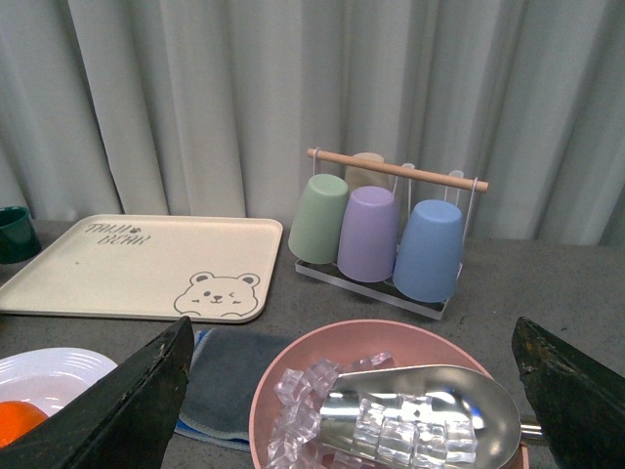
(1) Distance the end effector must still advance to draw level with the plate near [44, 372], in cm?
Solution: 20.8 centimetres
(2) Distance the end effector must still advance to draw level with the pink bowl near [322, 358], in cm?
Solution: 18.2 centimetres
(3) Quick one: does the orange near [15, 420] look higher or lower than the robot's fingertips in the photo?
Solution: lower
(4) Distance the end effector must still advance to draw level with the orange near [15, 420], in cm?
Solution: 12.9 centimetres
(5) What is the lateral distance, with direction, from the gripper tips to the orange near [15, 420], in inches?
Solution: left 10.3 inches
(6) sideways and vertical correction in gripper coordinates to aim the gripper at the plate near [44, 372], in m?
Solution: left 0.296 metres, then down 0.260 metres
